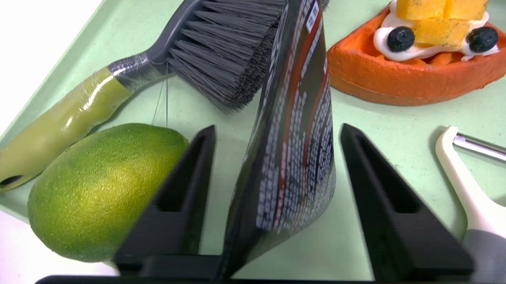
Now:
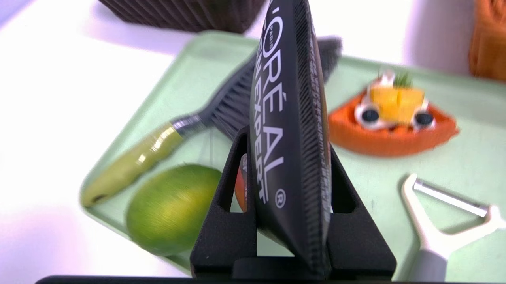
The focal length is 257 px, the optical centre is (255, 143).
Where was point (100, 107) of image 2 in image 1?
[16, 56]
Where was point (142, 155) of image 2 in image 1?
[67, 117]
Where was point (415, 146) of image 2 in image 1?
[459, 85]
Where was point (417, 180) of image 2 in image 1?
[458, 136]
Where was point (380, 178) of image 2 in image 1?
[406, 133]
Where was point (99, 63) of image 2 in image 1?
out of view
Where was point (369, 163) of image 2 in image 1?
[389, 114]
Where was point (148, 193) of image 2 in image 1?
[56, 173]
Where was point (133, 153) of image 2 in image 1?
[54, 115]
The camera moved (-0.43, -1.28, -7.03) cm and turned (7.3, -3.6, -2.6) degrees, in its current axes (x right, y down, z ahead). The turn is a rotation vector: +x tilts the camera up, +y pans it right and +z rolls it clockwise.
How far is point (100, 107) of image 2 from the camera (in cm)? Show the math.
Match in image 1: (16, 56)
Lens distortion: small
Without the rotation = (16, 56) rotated by (-7.3, 3.6, 2.6) degrees = (55, 85)
Disparity in x = 55 - 100 = -45 px
Pixels from centre = 55 - 255 = -200 px
Depth = (focal length * move right - pixels from centre * move ahead) / disparity = (257 * (-0.43) - (-200) * (-7.03)) / (-45) = (-110.51 - 1406) / (-45) = -1516.51 / (-45) = 33.7 cm
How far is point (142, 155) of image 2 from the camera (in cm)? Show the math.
Match in image 1: (67, 117)
Lens distortion: small
Without the rotation = (67, 117) rotated by (-7.3, 3.6, 2.6) degrees = (92, 143)
Disparity in x = 92 - 142 = -50 px
Pixels from centre = 92 - 255 = -163 px
Depth = (focal length * move right - pixels from centre * move ahead) / disparity = (257 * (-0.43) - (-163) * (-7.03)) / (-50) = (-110.51 - 1145.89) / (-50) = -1256.4 / (-50) = 25.1 cm
